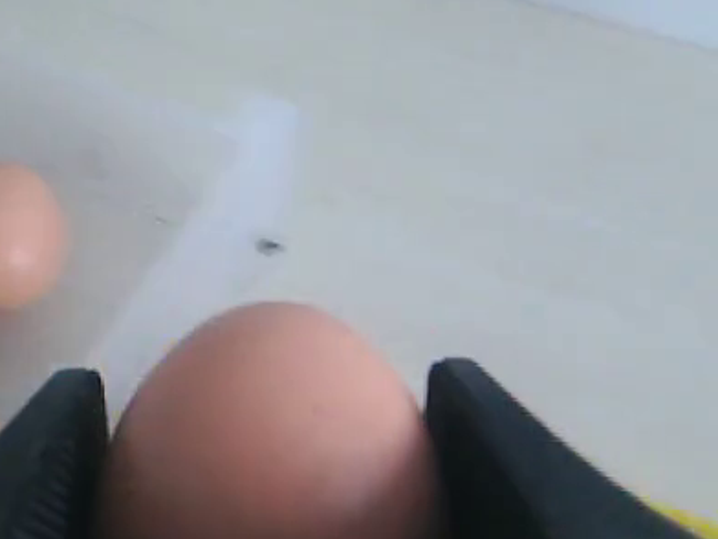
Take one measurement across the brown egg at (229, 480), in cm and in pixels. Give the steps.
Physical size ≈ 3.8 cm
Endpoints: (101, 480), (438, 480)
Apparent size = 438 - 101 = 337 px
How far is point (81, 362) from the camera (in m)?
0.32
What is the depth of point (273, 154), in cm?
38.1
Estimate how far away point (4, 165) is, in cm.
31.1
